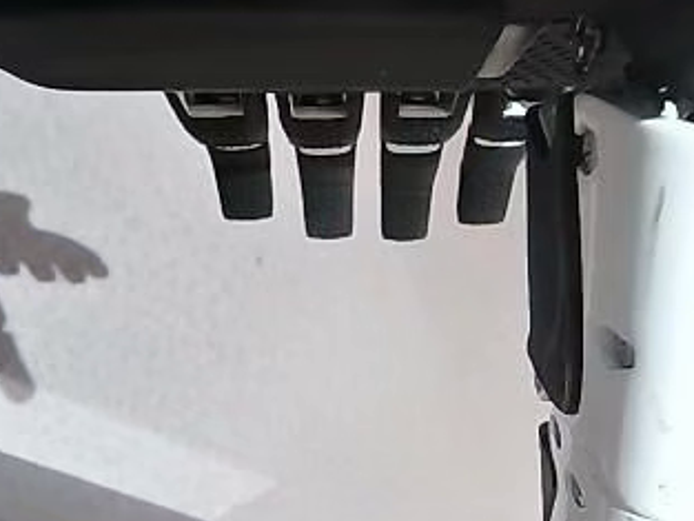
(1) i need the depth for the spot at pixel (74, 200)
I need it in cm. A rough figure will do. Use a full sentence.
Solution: The distance from the camera to the spot at pixel (74, 200) is 63 cm.
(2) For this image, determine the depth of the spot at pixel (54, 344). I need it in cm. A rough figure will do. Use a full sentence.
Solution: The depth of the spot at pixel (54, 344) is 61 cm.
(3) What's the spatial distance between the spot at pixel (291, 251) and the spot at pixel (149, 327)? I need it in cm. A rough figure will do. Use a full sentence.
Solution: From the spot at pixel (291, 251) to the spot at pixel (149, 327) it is 17 cm.
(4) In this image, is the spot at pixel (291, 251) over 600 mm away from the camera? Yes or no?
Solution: yes
